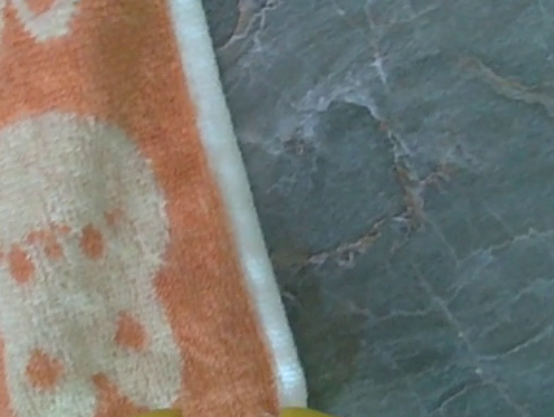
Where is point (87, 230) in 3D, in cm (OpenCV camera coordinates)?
(-3.9, 0.4, 12.2)

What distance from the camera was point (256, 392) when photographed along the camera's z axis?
12.1 cm

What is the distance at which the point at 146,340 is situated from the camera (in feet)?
0.413

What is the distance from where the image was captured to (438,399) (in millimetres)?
120

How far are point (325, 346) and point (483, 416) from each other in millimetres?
33

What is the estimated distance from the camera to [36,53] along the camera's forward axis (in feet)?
0.391

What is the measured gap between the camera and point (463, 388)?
11.9 centimetres

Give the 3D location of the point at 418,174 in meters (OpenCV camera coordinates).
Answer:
(0.027, -0.006, 0.117)

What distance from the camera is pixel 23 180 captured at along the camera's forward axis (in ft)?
0.391

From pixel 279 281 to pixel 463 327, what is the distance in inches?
1.42

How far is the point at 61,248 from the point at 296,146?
52 mm

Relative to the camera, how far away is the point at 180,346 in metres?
0.124

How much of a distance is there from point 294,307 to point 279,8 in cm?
5.8

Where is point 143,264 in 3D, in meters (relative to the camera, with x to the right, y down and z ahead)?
(-0.028, 0.012, 0.124)

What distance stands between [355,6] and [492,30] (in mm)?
25

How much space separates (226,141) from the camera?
119 millimetres

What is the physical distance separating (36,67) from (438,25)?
3.11 inches

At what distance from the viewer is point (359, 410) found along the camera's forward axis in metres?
0.122
